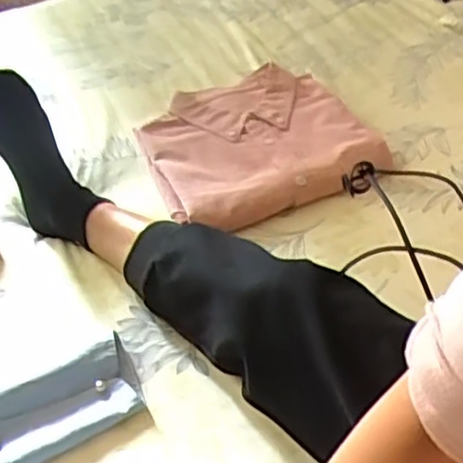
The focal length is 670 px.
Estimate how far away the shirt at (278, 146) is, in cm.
89.1
